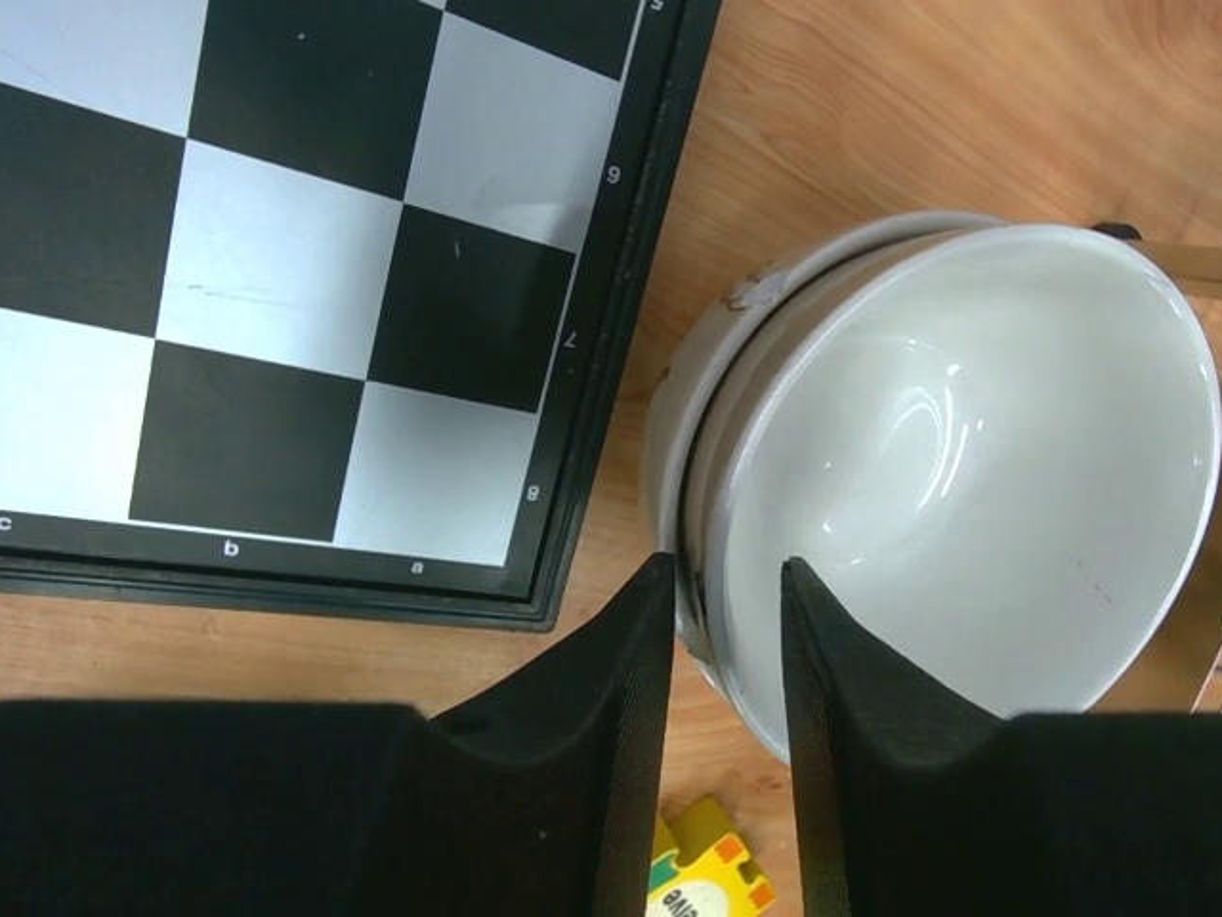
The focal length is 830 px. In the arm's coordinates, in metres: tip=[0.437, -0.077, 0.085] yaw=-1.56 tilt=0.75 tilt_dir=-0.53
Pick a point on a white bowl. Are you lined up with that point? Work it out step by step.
White bowl: pixel (974, 440)
Where the gripper would land if it went straight down: (710, 558)
Error right in the picture ≈ 0.073 m
Error up in the picture ≈ 0.014 m
Picture right, in the arm's axes = (cos(yaw), sin(yaw)) = (cos(-1.56), sin(-1.56)) = (0.011, -1.000)
Picture up, in the arm's axes = (-sin(yaw), cos(yaw)) = (1.000, 0.011)
Move = error right · picture right + error up · picture up = 0.073 · (0.011, -1.000) + 0.014 · (1.000, 0.011) = (0.015, -0.073) m
New position = tip + move = (0.437, -0.077) + (0.015, -0.073) = (0.452, -0.150) m
Length of the move = √(0.015² + (-0.073)²) = 0.075 m
Lined up (within 0.02 m)? 0.075 ≥ 0.02, so no
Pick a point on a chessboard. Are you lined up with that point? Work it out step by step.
Chessboard: pixel (193, 287)
Where the gripper would land if it went straight down: (710, 558)
Error right in the picture ≈ -0.083 m
Error up in the picture ≈ 0.049 m
Picture right, in the arm's axes = (cos(yaw), sin(yaw)) = (cos(-1.56), sin(-1.56)) = (0.011, -1.000)
Picture up, in the arm's axes = (-sin(yaw), cos(yaw)) = (1.000, 0.011)
Move = error right · picture right + error up · picture up = -0.083 · (0.011, -1.000) + 0.049 · (1.000, 0.011) = (0.048, 0.084) m
New position = tip + move = (0.437, -0.077) + (0.048, 0.084) = (0.485, 0.007) m
Length of the move = √(0.048² + 0.084²) = 0.097 m
Lined up (within 0.02 m)? 0.097 ≥ 0.02, so no
